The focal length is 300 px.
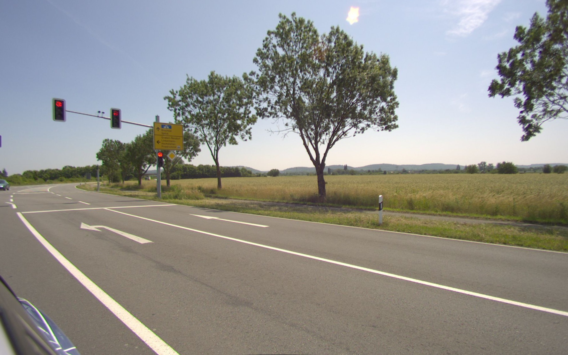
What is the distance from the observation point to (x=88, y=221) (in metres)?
10.3

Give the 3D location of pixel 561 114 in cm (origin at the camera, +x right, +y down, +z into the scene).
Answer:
(1312, -279, 1372)

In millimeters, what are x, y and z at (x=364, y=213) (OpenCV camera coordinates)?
(4476, 1872, 15531)

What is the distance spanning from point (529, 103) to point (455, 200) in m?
5.51

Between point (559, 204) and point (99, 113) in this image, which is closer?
point (559, 204)

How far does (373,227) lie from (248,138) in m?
22.1

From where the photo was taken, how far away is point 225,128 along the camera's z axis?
3507cm

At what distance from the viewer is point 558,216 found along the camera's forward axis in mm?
12485

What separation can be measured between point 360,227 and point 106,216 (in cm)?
1003

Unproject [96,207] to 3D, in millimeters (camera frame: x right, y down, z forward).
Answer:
(-9940, 1634, 16058)

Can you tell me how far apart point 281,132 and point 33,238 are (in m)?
17.8

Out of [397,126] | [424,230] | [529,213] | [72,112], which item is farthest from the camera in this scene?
[397,126]

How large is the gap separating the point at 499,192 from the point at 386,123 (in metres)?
8.09

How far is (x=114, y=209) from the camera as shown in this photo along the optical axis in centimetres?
1503

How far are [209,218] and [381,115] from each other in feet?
52.9

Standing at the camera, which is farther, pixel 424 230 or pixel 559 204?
pixel 559 204

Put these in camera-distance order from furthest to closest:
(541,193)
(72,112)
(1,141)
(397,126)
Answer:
(1,141) → (397,126) → (72,112) → (541,193)

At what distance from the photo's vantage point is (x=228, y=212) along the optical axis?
1383 cm

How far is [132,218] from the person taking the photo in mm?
11583

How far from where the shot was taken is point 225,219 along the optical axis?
11.2m

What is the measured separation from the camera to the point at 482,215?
13.4m

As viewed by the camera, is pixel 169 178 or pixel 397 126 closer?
pixel 397 126

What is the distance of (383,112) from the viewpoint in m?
20.4
